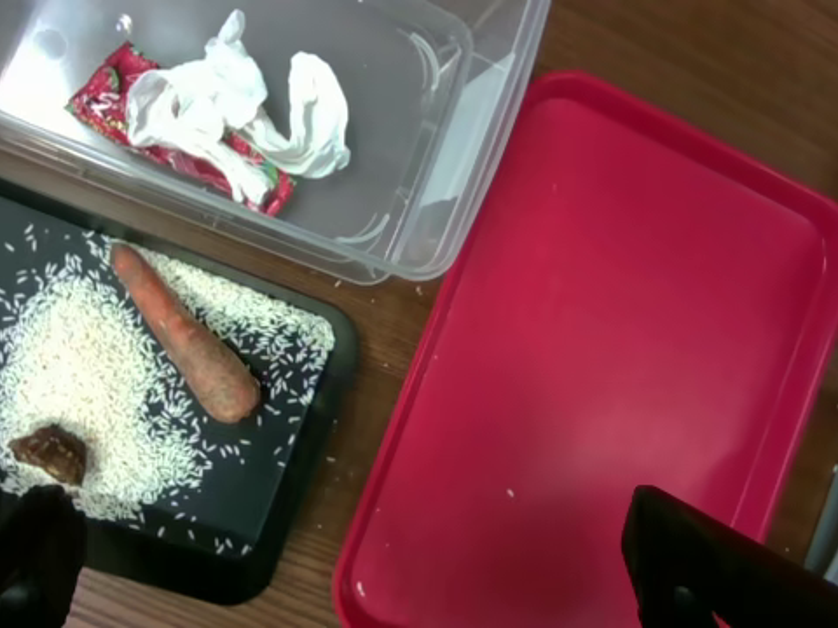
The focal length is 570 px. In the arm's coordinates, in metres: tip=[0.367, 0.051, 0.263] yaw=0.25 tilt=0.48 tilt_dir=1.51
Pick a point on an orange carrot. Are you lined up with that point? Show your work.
Orange carrot: at (185, 335)
Going straight down, the gripper lands at: (284, 368)
Gap right in the image ≈ -0.059 m
Gap up in the image ≈ 0.021 m
Image right, in the arm's axes = (cos(yaw), sin(yaw)) = (cos(0.25), sin(0.25)) = (0.969, 0.247)
Image up, in the arm's axes = (-sin(yaw), cos(yaw)) = (-0.247, 0.969)
Move = gap right × image right + gap up × image up = -0.059 × (0.969, 0.247) + 0.021 × (-0.247, 0.969) = (-0.062, 0.006) m
Goal = tip + move = (0.367, 0.051) + (-0.062, 0.006) = (0.305, 0.057) m
Length of the move = √((-0.062)² + 0.006²) = 0.062 m
Lined up (within 0.02 m)? 0.062 ≥ 0.02, so no
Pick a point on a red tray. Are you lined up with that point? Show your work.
Red tray: at (617, 349)
Going straight down, the gripper lands at: (284, 368)
Gap right in the image ≈ 0.234 m
Gap up in the image ≈ 0.011 m
Image right, in the arm's axes = (cos(yaw), sin(yaw)) = (cos(0.25), sin(0.25)) = (0.969, 0.247)
Image up, in the arm's axes = (-sin(yaw), cos(yaw)) = (-0.247, 0.969)
Move = gap right × image right + gap up × image up = 0.234 × (0.969, 0.247) + 0.011 × (-0.247, 0.969) = (0.224, 0.068) m
Goal = tip + move = (0.367, 0.051) + (0.224, 0.068) = (0.591, 0.119) m
Length of the move = √(0.224² + 0.068²) = 0.234 m
Lined up (within 0.02 m)? 0.234 ≥ 0.02, so no
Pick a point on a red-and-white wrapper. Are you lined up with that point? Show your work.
Red-and-white wrapper: at (109, 96)
Going straight down, the gripper lands at: (284, 368)
Gap right in the image ≈ -0.104 m
Gap up in the image ≈ 0.159 m
Image right, in the arm's axes = (cos(yaw), sin(yaw)) = (cos(0.25), sin(0.25)) = (0.969, 0.247)
Image up, in the arm's axes = (-sin(yaw), cos(yaw)) = (-0.247, 0.969)
Move = gap right × image right + gap up × image up = -0.104 × (0.969, 0.247) + 0.159 × (-0.247, 0.969) = (-0.140, 0.128) m
Goal = tip + move = (0.367, 0.051) + (-0.140, 0.128) = (0.227, 0.179) m
Length of the move = √((-0.140)² + 0.128²) = 0.190 m
Lined up (within 0.02 m)? 0.190 ≥ 0.02, so no
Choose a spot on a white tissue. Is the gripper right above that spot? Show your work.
White tissue: at (238, 96)
Going straight down, the gripper lands at: (284, 368)
Gap right in the image ≈ -0.030 m
Gap up in the image ≈ 0.157 m
Image right, in the arm's axes = (cos(yaw), sin(yaw)) = (cos(0.25), sin(0.25)) = (0.969, 0.247)
Image up, in the arm's axes = (-sin(yaw), cos(yaw)) = (-0.247, 0.969)
Move = gap right × image right + gap up × image up = -0.030 × (0.969, 0.247) + 0.157 × (-0.247, 0.969) = (-0.068, 0.145) m
Goal = tip + move = (0.367, 0.051) + (-0.068, 0.145) = (0.299, 0.196) m
Length of the move = √((-0.068)² + 0.145²) = 0.160 m
Lined up (within 0.02 m)? 0.160 ≥ 0.02, so no
